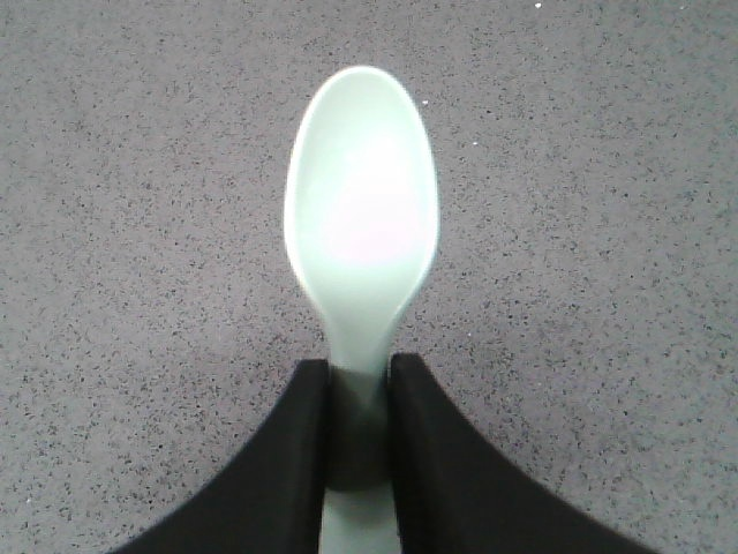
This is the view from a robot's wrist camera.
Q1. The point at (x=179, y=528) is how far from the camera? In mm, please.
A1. approx. 63 mm

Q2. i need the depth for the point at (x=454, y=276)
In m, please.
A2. approx. 0.38 m

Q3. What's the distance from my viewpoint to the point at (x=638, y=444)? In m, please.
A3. approx. 0.33 m

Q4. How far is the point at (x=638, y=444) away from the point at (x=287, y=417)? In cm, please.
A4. approx. 31 cm

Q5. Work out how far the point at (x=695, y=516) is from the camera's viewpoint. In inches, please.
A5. approx. 12 in

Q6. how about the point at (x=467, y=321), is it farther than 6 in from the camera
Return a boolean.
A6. true

